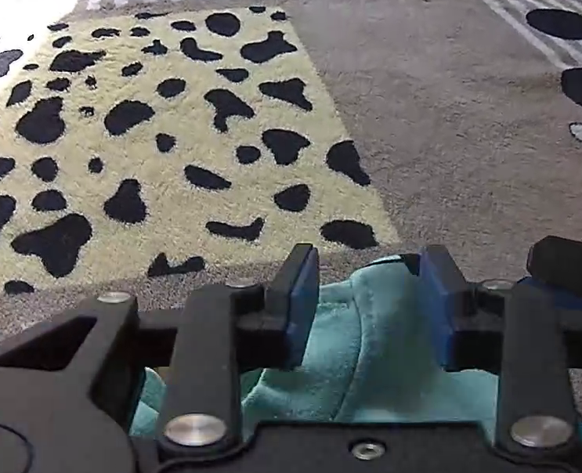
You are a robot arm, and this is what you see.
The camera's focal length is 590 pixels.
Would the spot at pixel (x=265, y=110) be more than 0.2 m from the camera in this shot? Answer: Yes.
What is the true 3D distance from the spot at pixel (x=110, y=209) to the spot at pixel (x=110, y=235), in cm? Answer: 1.8 cm.
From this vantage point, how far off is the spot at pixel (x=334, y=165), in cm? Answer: 31.6 cm.
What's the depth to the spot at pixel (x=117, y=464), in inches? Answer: 2.4 in.
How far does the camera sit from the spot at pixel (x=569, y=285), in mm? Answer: 174 mm.
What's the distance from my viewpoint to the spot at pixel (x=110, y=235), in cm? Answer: 27.8 cm.
